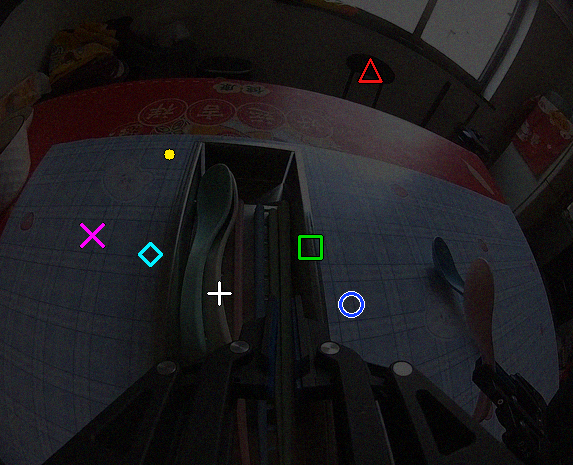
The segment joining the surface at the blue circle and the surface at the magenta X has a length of 23.0cm.
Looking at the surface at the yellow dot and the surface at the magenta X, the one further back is the surface at the yellow dot.
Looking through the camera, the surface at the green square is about 15.4cm away.
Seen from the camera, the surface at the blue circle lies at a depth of 18.1cm.
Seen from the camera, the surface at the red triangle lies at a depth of 87.6cm.
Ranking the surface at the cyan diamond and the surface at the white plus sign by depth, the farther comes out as the surface at the cyan diamond.
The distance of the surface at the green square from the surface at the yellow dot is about 18.6cm.
